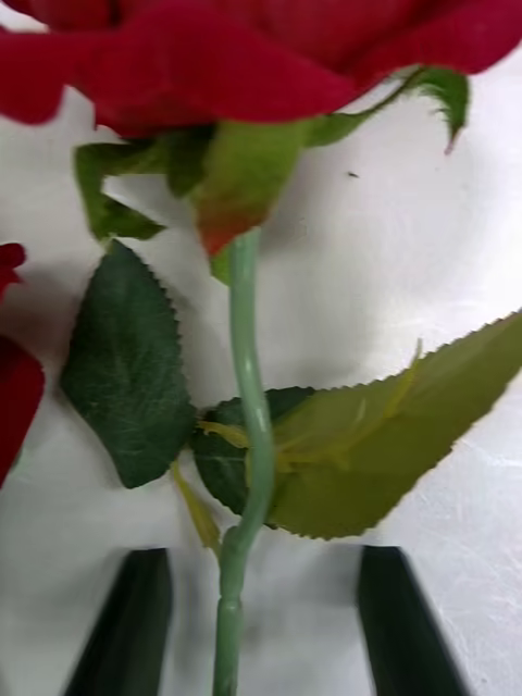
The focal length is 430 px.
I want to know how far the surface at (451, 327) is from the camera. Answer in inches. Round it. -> roughly 4 in
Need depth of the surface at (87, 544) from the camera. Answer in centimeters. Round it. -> roughly 10 cm
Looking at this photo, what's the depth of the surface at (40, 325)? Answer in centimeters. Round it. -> roughly 10 cm
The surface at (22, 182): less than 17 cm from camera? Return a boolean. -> true
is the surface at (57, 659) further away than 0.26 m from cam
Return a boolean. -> false
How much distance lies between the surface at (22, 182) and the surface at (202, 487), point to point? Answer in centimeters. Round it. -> roughly 9 cm
